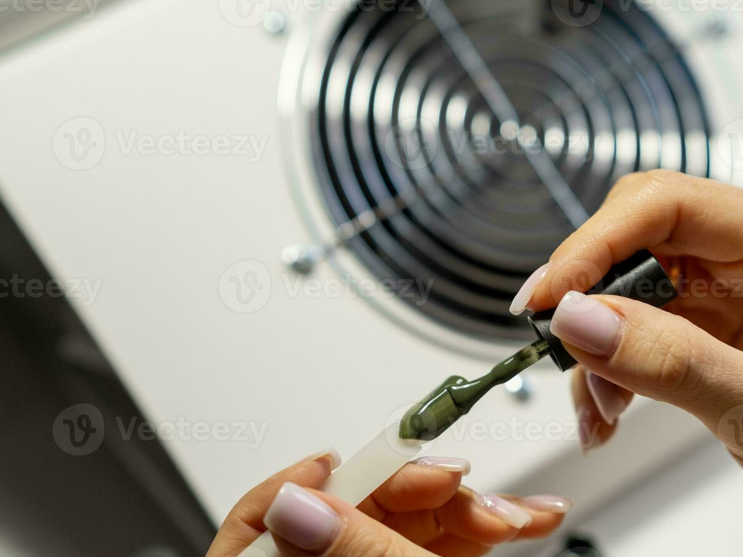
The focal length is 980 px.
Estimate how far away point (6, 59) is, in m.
0.25
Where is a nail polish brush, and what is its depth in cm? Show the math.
Pixel: (469, 391)
Opposite edges: (400, 436), (659, 267)
Span in pixels = √((659 − 400)² + (436 − 267)²) = 309 px
Physical span ≈ 6.7 cm
Distance = focal length × physical span / span in pixels = 980 × 6.7 / 309 = 21.2 cm
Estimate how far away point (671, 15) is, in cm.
28.3
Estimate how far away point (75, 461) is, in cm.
28.8
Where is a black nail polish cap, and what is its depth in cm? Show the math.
Pixel: (614, 284)
Opposite edges: (542, 339), (662, 267)
Span in pixels = √((662 − 542)² + (339 − 267)²) = 140 px
Physical span ≈ 3.1 cm
Distance = focal length × physical span / span in pixels = 980 × 3.1 / 140 = 21.7 cm
